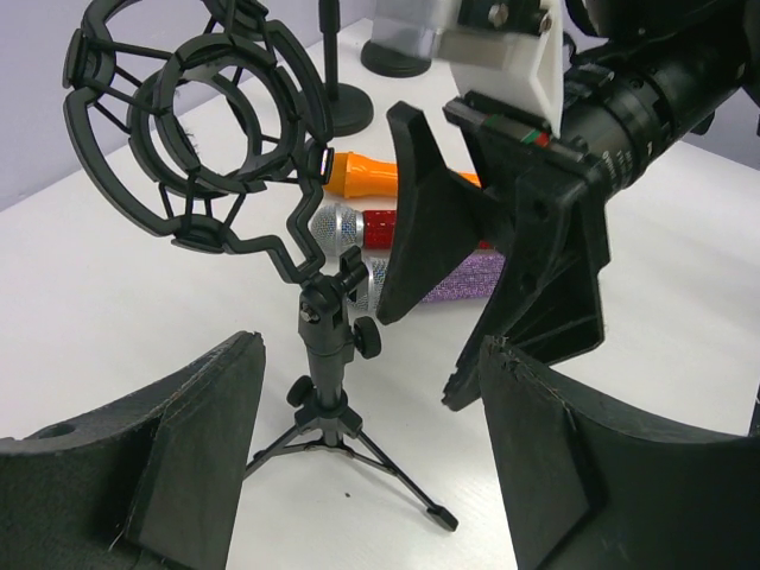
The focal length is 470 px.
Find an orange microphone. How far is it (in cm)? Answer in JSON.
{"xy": [360, 177], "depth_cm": 49.3}
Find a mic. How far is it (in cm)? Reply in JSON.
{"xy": [473, 279], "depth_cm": 42.4}
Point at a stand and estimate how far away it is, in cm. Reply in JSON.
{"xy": [317, 394], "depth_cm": 27.9}
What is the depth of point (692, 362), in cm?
41.8
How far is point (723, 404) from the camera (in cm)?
39.5
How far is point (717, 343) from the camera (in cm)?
43.2
